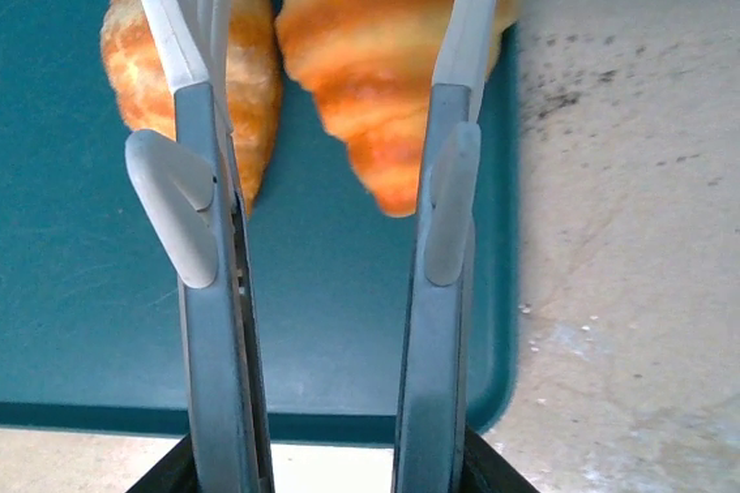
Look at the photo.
Would carrying the teal tray at column 42, row 318 to the croissant at column 362, row 29 move it farther from the camera or closer to the camera? closer
in the photo, which way should the gripper shift sideways to get out of the way of the teal tray at column 42, row 318? right
Relative position in the image: is the teal tray at column 42, row 318 right or left of the croissant at column 362, row 29? left
In the image, to move the croissant at column 362, row 29 to the teal tray at column 42, row 318, is the direction down or up? down
